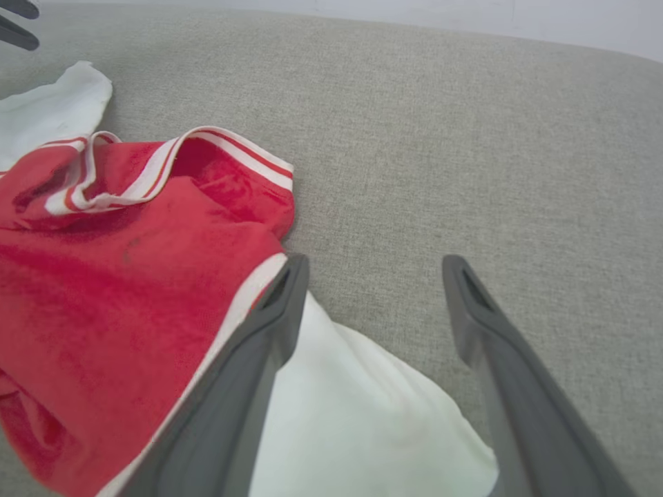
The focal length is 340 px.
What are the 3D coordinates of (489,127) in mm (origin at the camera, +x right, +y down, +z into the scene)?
(112, -87, 229)

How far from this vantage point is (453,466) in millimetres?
125

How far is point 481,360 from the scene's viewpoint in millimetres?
76

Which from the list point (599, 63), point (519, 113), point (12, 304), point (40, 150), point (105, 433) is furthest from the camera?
point (599, 63)

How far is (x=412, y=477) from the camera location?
127mm

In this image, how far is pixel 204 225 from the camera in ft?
0.578

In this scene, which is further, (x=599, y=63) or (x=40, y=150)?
(x=599, y=63)

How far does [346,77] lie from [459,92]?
90 millimetres

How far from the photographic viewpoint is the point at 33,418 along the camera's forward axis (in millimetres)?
149

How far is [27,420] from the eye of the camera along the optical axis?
5.98 inches

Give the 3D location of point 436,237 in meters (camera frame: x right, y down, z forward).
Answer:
(0.059, -0.006, 0.187)

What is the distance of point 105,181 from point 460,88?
249mm

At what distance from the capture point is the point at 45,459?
0.474ft

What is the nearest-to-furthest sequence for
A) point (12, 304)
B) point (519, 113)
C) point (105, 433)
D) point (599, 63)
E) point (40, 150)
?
point (105, 433) → point (12, 304) → point (40, 150) → point (519, 113) → point (599, 63)

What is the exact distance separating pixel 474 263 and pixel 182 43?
314mm

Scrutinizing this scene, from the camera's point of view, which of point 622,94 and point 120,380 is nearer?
point 120,380

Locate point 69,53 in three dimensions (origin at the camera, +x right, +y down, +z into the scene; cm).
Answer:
(-23.3, -17.4, 31.3)

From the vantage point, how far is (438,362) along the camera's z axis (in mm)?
156

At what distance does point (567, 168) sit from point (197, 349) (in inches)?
9.56

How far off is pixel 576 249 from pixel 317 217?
151 mm

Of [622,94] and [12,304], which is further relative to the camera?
[622,94]

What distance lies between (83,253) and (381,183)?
158mm

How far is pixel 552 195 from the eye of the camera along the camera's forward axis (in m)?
0.197
